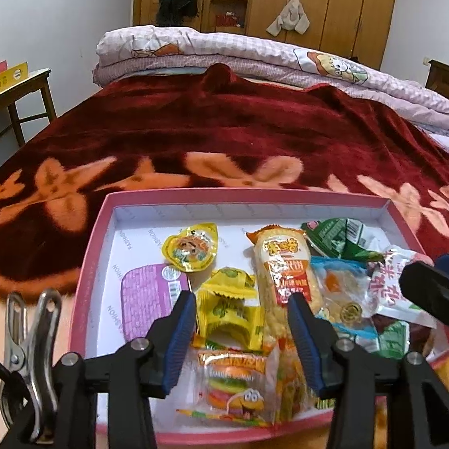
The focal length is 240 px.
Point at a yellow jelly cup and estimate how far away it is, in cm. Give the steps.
Location: (190, 251)
Edge pixels: (162, 254), (218, 244)
Size in pixels = √((218 - 162)² + (254 - 244)²) = 57 px
Actual size ≈ 4.2 cm
Depth = focal length × actual size / size in pixels = 240 × 4.2 / 57 = 17.7 cm
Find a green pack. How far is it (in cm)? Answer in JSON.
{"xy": [337, 237], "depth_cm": 17.7}
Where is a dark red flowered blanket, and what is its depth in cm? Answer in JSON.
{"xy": [250, 130], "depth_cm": 37.3}
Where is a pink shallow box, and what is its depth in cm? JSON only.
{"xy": [90, 264], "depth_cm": 14.3}
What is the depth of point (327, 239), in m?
0.181
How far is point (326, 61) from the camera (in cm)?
75.7
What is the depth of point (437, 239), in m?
0.249
